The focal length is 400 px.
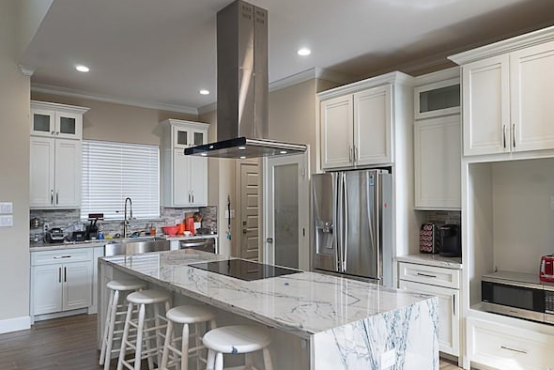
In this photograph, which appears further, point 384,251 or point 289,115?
point 289,115

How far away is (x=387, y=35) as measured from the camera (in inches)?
146

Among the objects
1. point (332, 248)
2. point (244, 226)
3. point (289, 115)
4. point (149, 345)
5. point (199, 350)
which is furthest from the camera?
point (244, 226)

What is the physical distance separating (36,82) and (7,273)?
2399 millimetres

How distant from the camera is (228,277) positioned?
8.92 feet

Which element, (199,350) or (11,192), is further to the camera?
(11,192)

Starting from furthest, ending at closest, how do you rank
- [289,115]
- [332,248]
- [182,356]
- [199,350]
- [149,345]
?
[289,115], [332,248], [149,345], [199,350], [182,356]

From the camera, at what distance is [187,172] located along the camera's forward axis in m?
6.24

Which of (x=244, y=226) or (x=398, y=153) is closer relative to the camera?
(x=398, y=153)

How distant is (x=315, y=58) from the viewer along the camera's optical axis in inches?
169

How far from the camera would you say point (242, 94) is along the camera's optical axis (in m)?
3.14

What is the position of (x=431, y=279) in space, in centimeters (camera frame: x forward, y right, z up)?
(358, 137, -84)

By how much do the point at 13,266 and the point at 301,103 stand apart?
12.1ft

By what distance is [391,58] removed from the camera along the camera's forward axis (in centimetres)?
435

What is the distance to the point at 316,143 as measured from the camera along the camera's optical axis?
15.3ft

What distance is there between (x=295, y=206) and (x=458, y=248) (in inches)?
73.4

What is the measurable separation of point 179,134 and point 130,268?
3.38 metres

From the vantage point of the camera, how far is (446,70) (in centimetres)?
374

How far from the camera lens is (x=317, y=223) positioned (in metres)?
4.38

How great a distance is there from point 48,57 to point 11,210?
169 cm

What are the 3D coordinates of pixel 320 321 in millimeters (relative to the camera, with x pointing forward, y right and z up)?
(1717, 186, -582)

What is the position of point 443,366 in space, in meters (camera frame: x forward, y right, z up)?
(3.40, 1.41, -1.54)

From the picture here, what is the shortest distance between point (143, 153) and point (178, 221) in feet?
3.93
